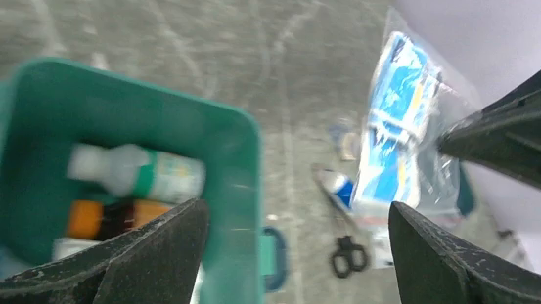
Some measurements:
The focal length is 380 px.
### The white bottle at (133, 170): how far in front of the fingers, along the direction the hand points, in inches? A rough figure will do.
For the fingertips to be even with the white bottle at (133, 170), the arm must advance 4 inches.

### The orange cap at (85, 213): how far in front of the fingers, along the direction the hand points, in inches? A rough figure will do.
For the fingertips to be even with the orange cap at (85, 213), the arm must advance 3 inches.

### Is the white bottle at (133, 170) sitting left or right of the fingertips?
With respect to the fingers, the white bottle at (133, 170) is located on the left.

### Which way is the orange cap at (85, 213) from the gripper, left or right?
Compared with the jaws, the orange cap at (85, 213) is off to the left.

